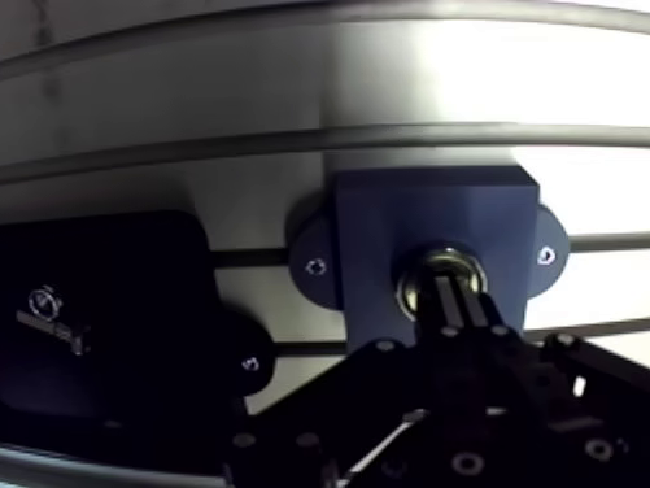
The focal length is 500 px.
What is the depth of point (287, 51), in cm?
17.4
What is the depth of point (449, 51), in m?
0.174
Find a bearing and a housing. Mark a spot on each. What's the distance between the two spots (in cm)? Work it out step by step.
Bearing: at (441, 275), depth ≈ 17.7 cm
Housing: at (374, 227), depth ≈ 17.9 cm
Difference in the image plane ≈ 3.0 cm
Depth difference = 17.9 - 17.7 = 0.2 cm
Total distance = √(difference in the image plane² + depth difference²) = √(3.0² + 0.2²) = 3.0 cm
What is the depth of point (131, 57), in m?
0.173
